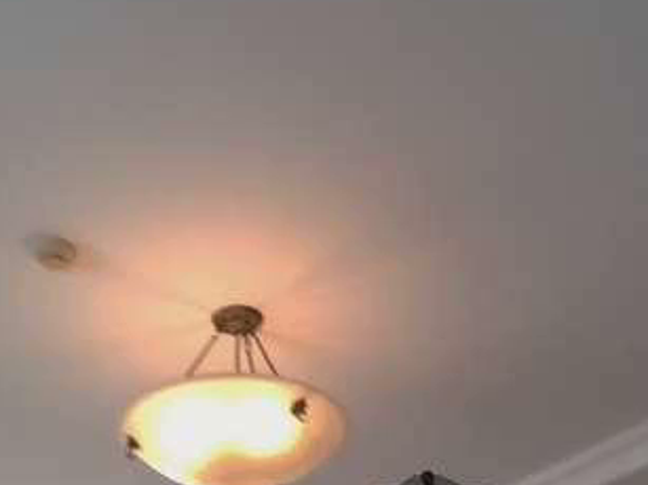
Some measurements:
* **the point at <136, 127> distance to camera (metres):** 1.702
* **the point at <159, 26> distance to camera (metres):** 1.524
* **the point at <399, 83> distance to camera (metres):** 1.651
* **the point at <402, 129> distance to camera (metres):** 1.746
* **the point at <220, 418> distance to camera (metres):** 1.781
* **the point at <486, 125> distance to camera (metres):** 1.752
